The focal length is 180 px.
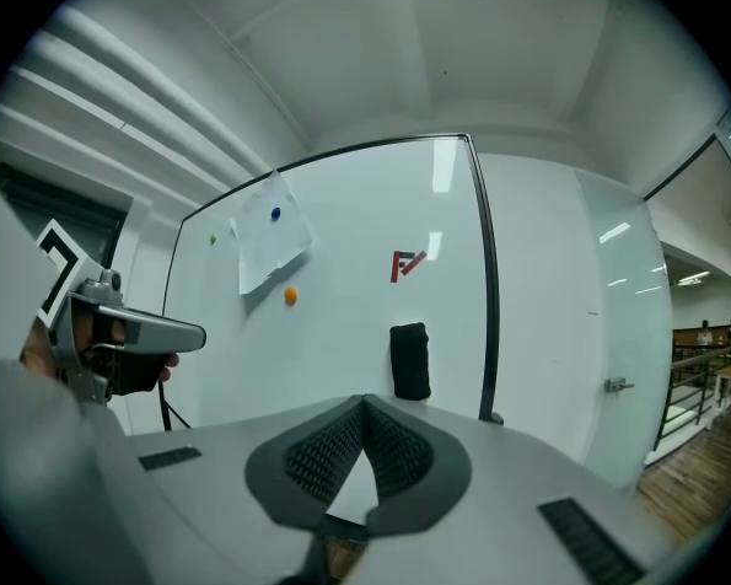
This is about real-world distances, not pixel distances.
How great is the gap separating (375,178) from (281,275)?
0.296 meters

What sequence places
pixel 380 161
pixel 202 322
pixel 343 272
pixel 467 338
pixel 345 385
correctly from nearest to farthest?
pixel 467 338, pixel 345 385, pixel 343 272, pixel 380 161, pixel 202 322

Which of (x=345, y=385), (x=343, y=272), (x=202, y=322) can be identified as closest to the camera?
(x=345, y=385)

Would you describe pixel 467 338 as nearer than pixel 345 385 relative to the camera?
Yes

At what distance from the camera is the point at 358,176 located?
0.385m

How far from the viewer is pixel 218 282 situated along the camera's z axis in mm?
467

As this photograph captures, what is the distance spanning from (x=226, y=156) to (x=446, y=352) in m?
1.224

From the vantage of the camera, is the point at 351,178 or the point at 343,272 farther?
the point at 351,178

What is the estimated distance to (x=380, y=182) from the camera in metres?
0.366

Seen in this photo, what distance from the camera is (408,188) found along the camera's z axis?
0.344 metres

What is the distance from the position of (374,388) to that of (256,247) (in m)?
0.433

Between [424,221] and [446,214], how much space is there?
4.4cm

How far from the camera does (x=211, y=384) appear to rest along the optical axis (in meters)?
0.411

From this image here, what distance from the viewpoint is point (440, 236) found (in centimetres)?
30.8

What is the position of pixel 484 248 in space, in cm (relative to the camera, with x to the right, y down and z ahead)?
(20.2, -7.5, 28.2)

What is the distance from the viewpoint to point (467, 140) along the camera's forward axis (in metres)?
0.326

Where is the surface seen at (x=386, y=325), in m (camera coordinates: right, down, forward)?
(0.035, 0.055, 0.306)

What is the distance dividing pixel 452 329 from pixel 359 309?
0.160 meters

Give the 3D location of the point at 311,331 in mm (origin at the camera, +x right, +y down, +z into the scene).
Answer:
(-104, 75, 345)

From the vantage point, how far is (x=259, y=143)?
1203 mm

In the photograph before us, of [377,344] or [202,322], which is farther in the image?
[202,322]

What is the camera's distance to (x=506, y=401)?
2.406 ft

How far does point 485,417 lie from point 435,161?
0.491 m
